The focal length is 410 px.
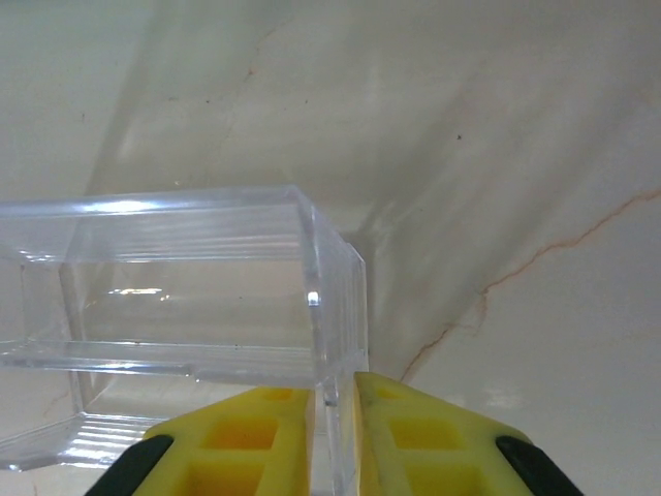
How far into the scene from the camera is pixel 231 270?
12.5 centimetres

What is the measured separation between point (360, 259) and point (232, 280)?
1.59 inches

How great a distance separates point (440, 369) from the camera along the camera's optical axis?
120 mm

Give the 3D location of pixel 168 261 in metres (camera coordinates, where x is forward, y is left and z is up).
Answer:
(0.128, 0.051, -0.004)

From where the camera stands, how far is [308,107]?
0.112 meters

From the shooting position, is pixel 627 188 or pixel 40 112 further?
pixel 40 112

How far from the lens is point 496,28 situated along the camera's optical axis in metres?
0.100

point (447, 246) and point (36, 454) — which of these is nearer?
point (447, 246)

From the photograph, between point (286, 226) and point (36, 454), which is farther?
point (36, 454)

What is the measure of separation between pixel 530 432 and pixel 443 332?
40 mm

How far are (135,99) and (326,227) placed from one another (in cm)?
6.9

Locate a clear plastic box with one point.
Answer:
(187, 280)

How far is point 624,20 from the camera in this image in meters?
0.096

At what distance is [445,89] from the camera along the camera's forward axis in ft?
0.345

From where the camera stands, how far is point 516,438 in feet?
0.208

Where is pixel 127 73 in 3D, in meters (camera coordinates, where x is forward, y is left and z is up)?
(0.119, 0.059, 0.052)

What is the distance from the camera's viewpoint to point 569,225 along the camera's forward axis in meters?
0.106
